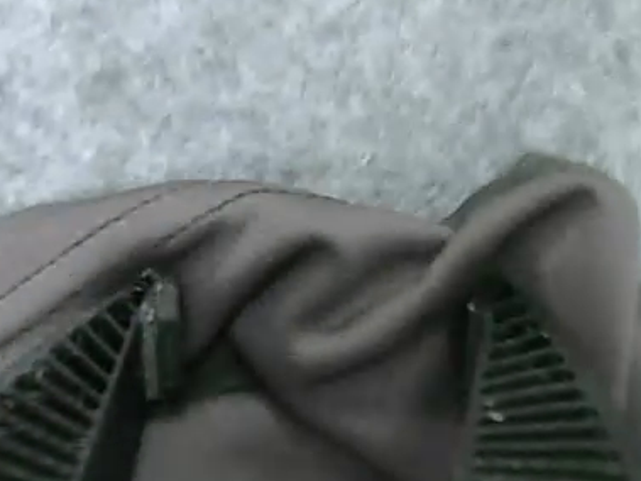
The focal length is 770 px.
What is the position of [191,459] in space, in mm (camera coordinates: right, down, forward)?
(-22, 37, 132)

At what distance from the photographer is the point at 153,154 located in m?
0.122

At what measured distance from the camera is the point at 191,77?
121mm

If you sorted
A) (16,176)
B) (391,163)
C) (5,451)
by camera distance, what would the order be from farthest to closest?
(391,163), (16,176), (5,451)

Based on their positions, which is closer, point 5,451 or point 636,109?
point 5,451

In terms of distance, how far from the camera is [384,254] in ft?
0.425

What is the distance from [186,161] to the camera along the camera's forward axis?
0.406 feet

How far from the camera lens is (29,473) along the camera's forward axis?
85 mm

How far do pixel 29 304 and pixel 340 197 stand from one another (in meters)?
0.055

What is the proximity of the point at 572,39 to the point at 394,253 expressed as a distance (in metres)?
0.051

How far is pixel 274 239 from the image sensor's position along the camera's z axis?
0.124m

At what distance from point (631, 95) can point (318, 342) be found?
74 mm

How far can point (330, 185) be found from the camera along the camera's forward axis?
13.3 centimetres

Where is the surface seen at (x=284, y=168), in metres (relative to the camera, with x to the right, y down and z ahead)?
(-0.006, -0.012, 0.130)

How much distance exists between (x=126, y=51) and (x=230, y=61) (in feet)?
0.056

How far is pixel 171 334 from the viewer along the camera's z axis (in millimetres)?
119

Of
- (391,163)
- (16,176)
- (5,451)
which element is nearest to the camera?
(5,451)

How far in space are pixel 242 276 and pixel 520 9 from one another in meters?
0.067

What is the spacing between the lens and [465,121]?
0.456 ft

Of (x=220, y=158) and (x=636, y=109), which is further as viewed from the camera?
(x=636, y=109)

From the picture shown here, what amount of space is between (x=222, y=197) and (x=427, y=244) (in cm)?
3.5

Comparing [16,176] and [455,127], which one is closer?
[16,176]

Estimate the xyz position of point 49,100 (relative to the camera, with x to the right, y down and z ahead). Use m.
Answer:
(-0.042, -0.022, 0.114)
